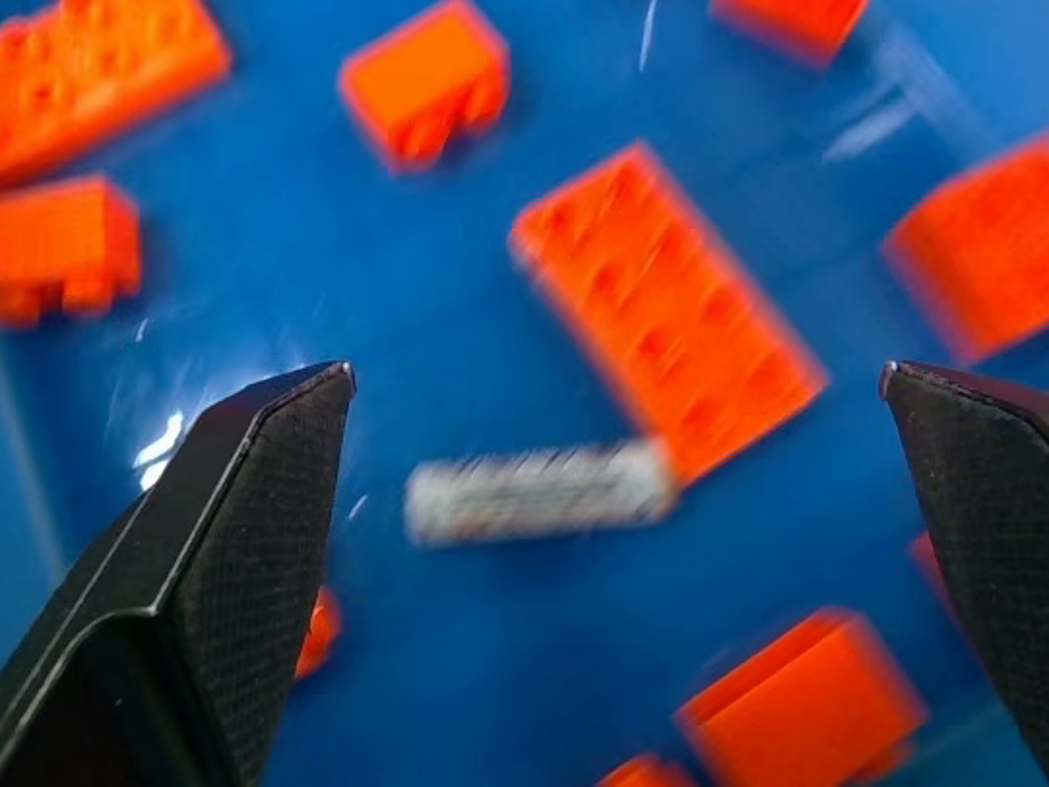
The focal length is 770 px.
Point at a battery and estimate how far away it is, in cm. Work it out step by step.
Pixel: (536, 489)
Endpoints: (404, 508), (674, 479)
Size in pixels = sqrt((674 - 404)^2 + (508 - 479)^2) = 272 px
Real size: about 5.1 cm
Depth = focal length * real size / size in pixels = 770 * 5.1 / 272 = 14.4 cm
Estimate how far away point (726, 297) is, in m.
0.15
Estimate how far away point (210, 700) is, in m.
0.06
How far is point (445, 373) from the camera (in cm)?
15.8
